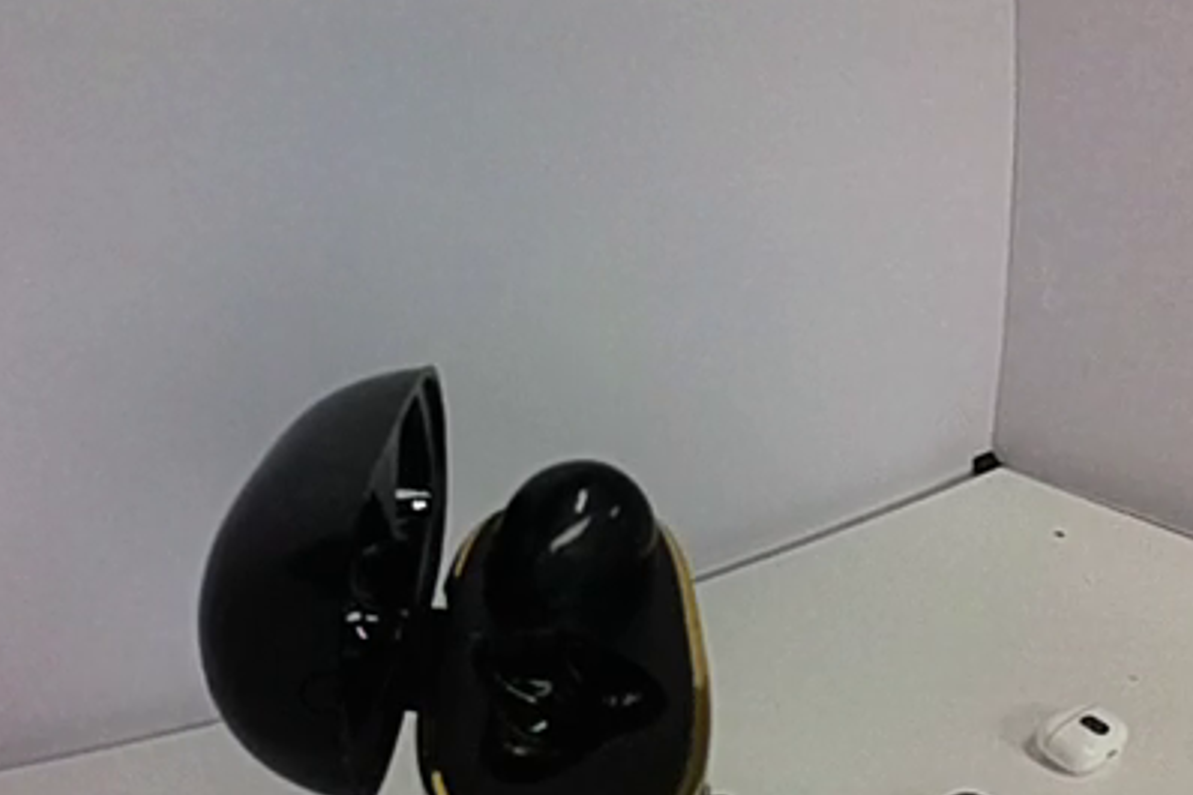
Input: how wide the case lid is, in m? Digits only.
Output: 0.021
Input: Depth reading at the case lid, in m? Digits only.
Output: 0.085
